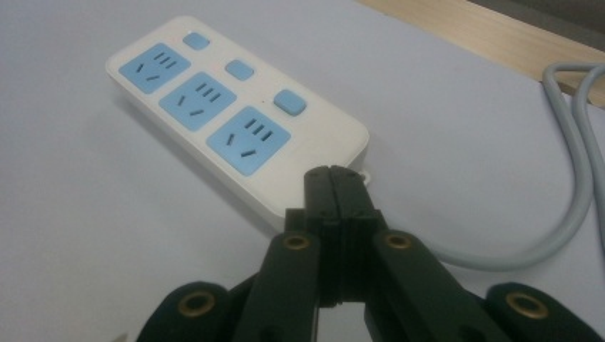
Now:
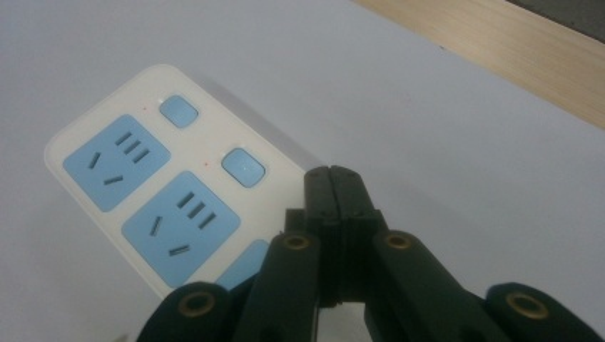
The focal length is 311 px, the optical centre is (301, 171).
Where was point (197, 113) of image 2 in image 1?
[208, 42]
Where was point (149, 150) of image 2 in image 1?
[176, 61]
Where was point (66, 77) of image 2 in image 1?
[112, 35]
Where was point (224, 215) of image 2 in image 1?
[227, 95]
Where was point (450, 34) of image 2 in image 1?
[397, 11]
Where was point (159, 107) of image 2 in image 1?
[182, 39]
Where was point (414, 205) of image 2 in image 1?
[361, 108]
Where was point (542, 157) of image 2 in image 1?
[455, 80]
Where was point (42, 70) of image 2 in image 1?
[94, 31]
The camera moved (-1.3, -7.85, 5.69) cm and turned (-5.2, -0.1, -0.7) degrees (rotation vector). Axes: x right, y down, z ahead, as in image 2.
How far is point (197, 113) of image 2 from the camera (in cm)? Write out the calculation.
Match in image 1: (208, 42)
Lens distortion: small
Without the rotation = (208, 42) rotated by (5.2, 0.1, 0.7) degrees = (206, 6)
Disparity in y = 6 - 113 = -107 px
Pixels from centre = 6 - 171 = -165 px
Depth = (focal length * move down - pixels from centre * move ahead) / disparity = (311 * (-7.85) - (-165) * 5.69) / (-107) = (-2441.35 - (-938.85)) / (-107) = -1502.5 / (-107) = 14.0 cm
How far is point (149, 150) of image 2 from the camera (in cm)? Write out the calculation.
Match in image 1: (176, 61)
Lens distortion: small
Without the rotation = (176, 61) rotated by (5.2, 0.1, 0.7) degrees = (174, 27)
Disparity in y = 27 - 150 = -123 px
Pixels from centre = 27 - 171 = -144 px
Depth = (focal length * move down - pixels from centre * move ahead) / disparity = (311 * (-7.85) - (-144) * 5.69) / (-123) = (-2441.35 - (-819.36)) / (-123) = -1621.99 / (-123) = 13.2 cm
